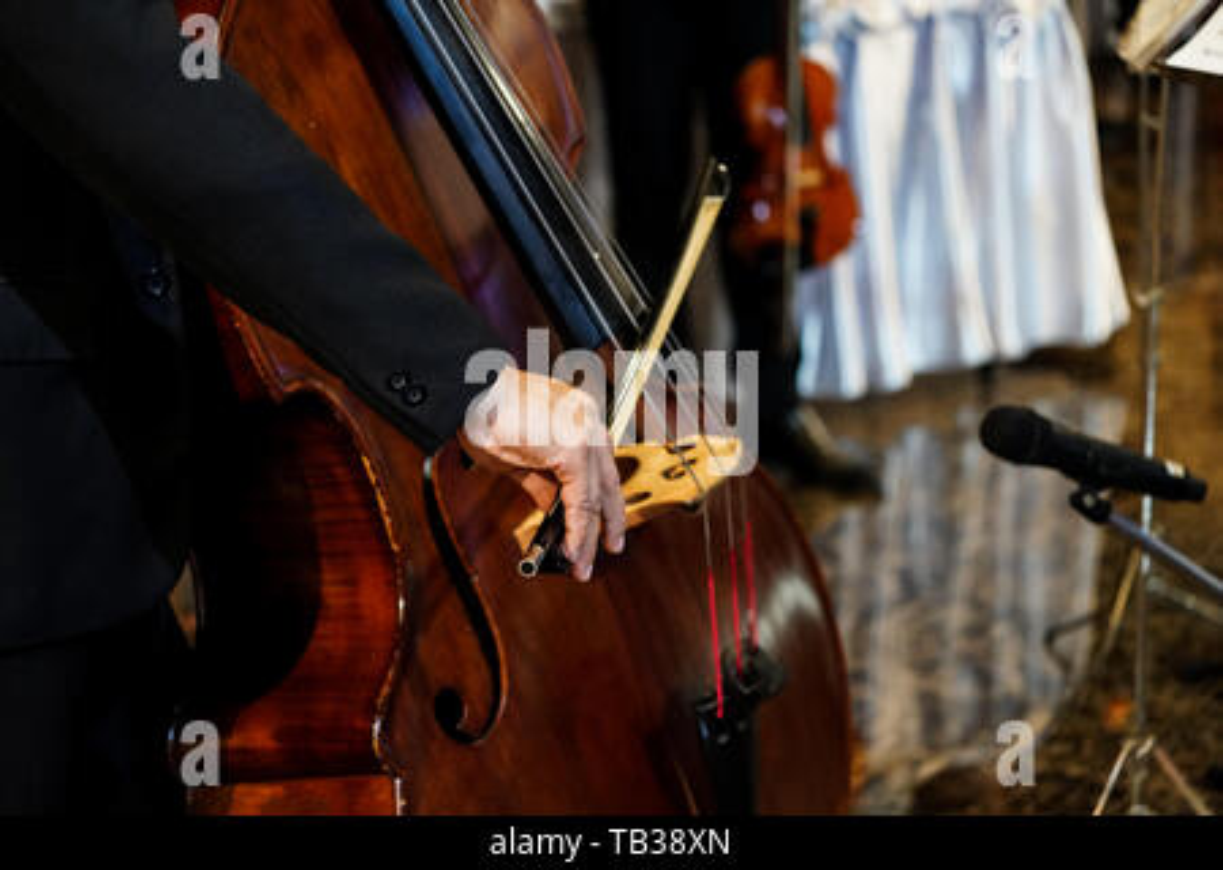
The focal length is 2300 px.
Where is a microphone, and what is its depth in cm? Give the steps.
Position in the image: (1083, 455)
Edge pixels: (982, 425), (1205, 493)
Apparent size = sqrt((1205 - 982)^2 + (493 - 425)^2) = 233 px
Actual size ≈ 19.6 cm
Depth = focal length * actual size / apparent size = 2300 * 19.6 / 233 = 193.5 cm
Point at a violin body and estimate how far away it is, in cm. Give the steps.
Position in the image: (773, 167)
Edge pixels: (775, 58), (805, 265)
Apparent size = sqrt((805 - 775)^2 + (265 - 58)^2) = 209 px
Actual size ≈ 31.7 cm
Depth = focal length * actual size / apparent size = 2300 * 31.7 / 209 = 348.9 cm
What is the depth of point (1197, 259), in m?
4.797
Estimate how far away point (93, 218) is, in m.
1.680
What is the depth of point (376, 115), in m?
1.814
